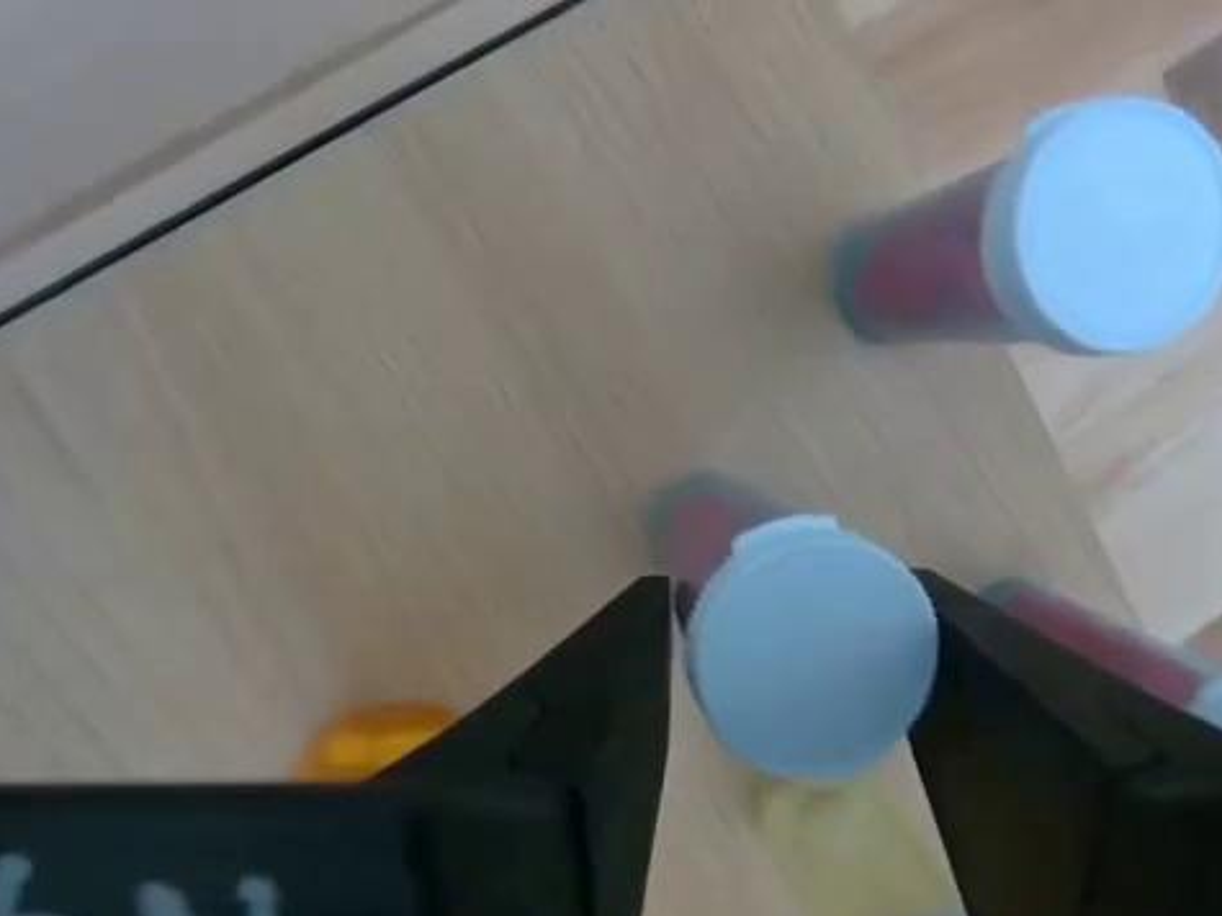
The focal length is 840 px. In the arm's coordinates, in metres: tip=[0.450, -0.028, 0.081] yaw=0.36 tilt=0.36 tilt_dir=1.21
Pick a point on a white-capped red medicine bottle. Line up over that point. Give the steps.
White-capped red medicine bottle: pixel (806, 639)
Spot straight below the gripper: (780, 608)
Gap right in the picture ≈ -0.006 m (as if seen from straight overhead; perspective puts the point's pixel right of the landing spot)
Gap up in the picture ≈ 0.004 m
Picture right, in the arm's axes = (cos(yaw), sin(yaw)) = (cos(0.36), sin(0.36)) = (0.936, 0.352)
Picture up, in the arm's axes = (-sin(yaw), cos(yaw)) = (-0.352, 0.936)
Move = gap right · picture right + gap up · picture up = -0.006 · (0.936, 0.352) + 0.004 · (-0.352, 0.936) = (-0.007, 0.002) m
New position = tip + move = (0.450, -0.028) + (-0.007, 0.002) = (0.443, -0.026) m
Length of the move = √((-0.007)² + 0.002²) = 0.007 m
Lined up before the move (within 0.02 m)? 0.007 < 0.02, so yes
